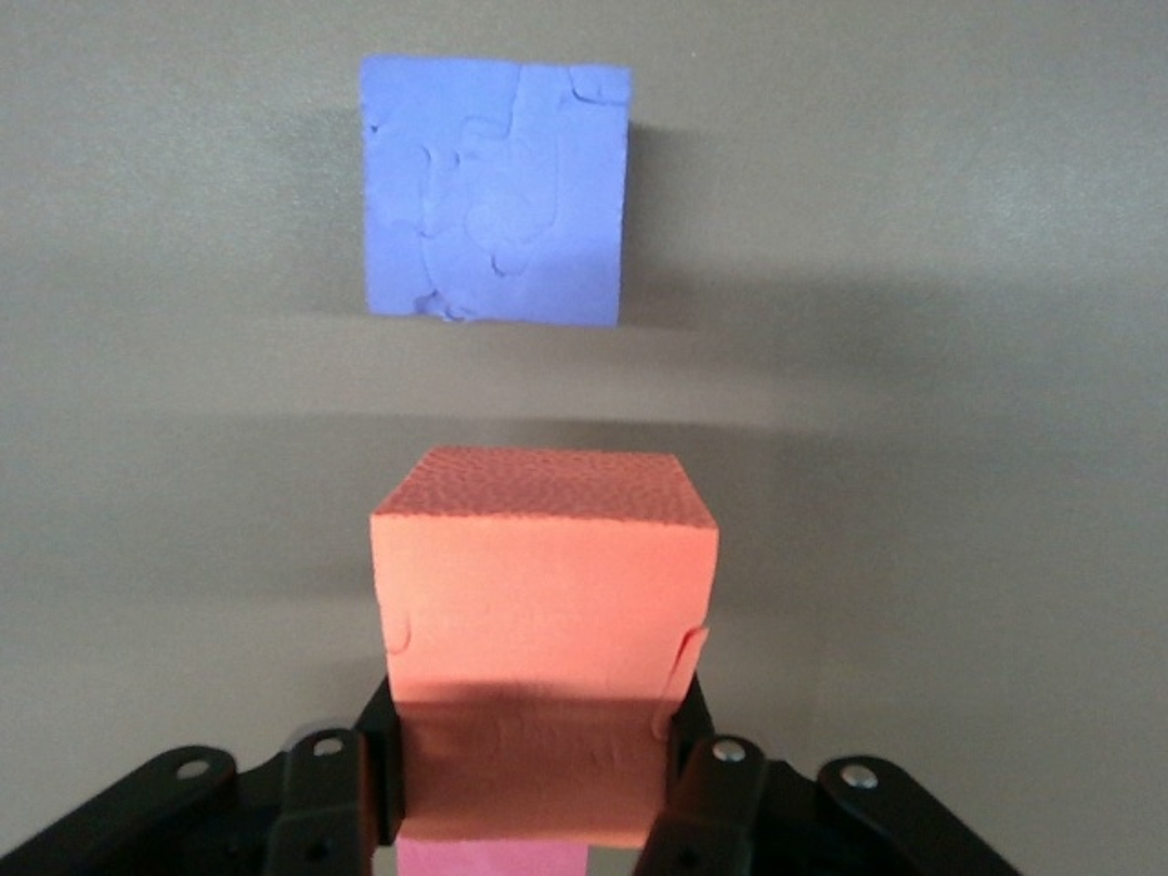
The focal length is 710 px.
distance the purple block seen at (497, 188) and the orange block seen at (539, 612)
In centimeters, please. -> 10.2cm.
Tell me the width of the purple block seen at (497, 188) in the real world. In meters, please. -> 0.062m.
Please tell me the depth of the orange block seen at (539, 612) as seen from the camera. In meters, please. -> 0.121m.
